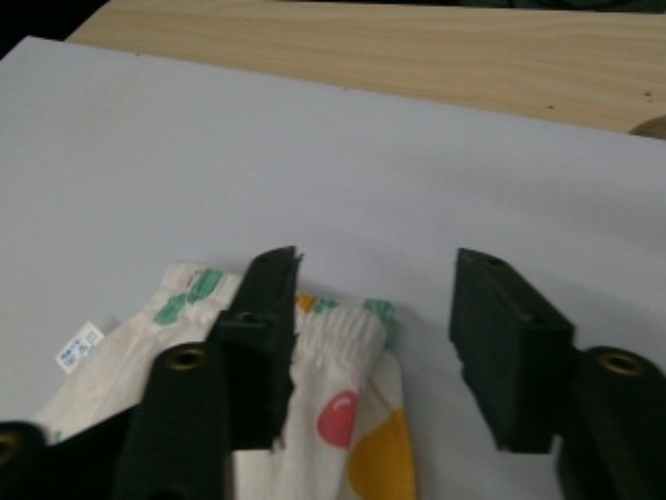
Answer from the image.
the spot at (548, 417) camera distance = 74 mm.
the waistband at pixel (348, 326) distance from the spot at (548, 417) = 66 mm.
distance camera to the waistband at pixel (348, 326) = 133 mm.
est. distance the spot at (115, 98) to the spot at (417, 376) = 292 mm.
